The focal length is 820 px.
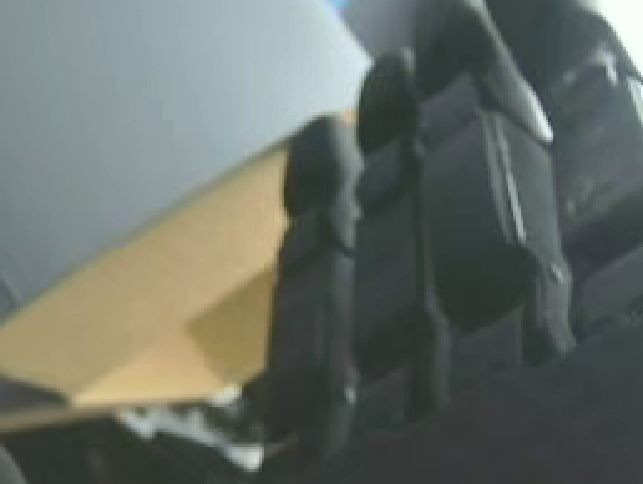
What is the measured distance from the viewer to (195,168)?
26.0cm

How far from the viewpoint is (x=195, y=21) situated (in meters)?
0.270

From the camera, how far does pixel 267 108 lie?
259 mm

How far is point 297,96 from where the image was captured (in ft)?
0.846

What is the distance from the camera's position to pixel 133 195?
0.263 meters

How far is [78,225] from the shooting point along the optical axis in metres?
0.264

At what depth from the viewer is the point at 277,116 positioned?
258 millimetres
